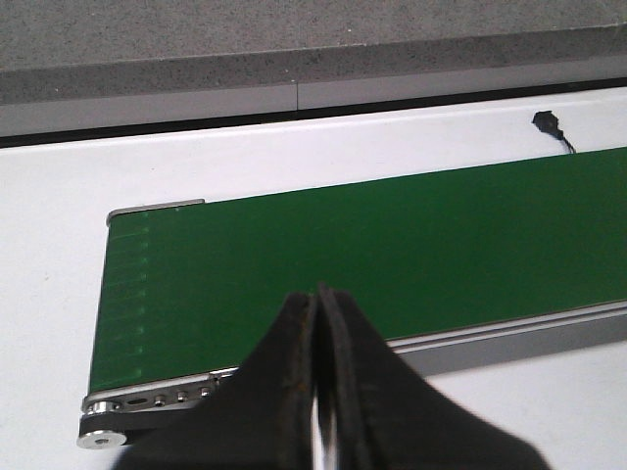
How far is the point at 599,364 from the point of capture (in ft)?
1.257

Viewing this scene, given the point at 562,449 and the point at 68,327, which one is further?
the point at 68,327

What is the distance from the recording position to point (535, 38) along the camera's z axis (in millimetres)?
543

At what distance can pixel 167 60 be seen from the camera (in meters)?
0.502

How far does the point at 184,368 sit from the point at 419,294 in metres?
0.168

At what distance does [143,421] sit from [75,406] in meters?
0.103

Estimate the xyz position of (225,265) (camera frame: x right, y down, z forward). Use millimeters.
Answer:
(-67, 40, 363)

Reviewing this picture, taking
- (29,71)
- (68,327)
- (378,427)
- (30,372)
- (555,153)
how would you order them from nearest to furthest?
(378,427) < (30,372) < (68,327) < (29,71) < (555,153)

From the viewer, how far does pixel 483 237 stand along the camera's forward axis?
37.9cm

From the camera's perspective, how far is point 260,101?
22.41 inches

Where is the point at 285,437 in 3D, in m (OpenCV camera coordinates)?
(-0.004, 0.028, 0.061)

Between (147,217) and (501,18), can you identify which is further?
(501,18)

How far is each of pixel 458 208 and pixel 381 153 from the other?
16.8 centimetres

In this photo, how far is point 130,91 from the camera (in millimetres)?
528

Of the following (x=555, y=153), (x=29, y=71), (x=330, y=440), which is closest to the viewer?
(x=330, y=440)

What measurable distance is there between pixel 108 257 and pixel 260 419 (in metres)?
0.339

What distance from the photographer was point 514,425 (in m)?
0.354

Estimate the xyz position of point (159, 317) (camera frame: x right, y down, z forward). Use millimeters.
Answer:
(-107, 72, 334)

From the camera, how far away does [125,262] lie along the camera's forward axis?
36.4 centimetres

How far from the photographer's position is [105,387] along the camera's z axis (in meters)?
0.301

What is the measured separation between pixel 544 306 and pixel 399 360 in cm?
29.7

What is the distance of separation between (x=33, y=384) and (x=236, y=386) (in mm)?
377
